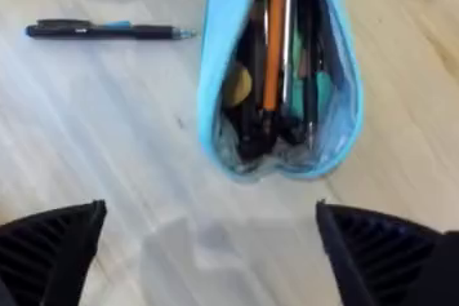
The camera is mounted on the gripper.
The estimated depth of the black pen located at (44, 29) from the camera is 0.40 metres.
